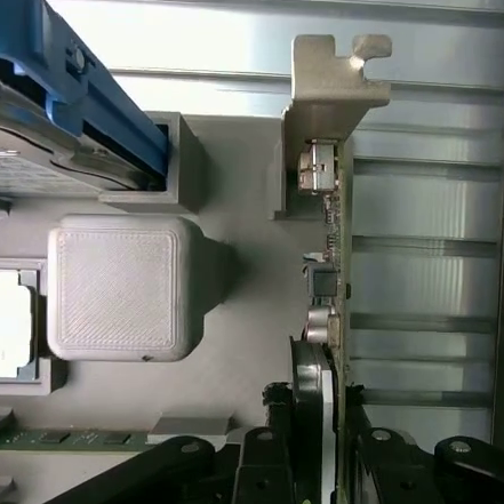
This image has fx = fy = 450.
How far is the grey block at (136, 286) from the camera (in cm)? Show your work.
Real size ≈ 2.8 cm
Opposite edges: (136, 214), (136, 361)
Size in the image = 361 - 214 = 147 px
Distance from the camera = focal length × real size / size in the image = 450 × 2.8 / 147 = 8.6 cm
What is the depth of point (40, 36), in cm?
8.1
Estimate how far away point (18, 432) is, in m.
0.22
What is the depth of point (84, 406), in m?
0.22
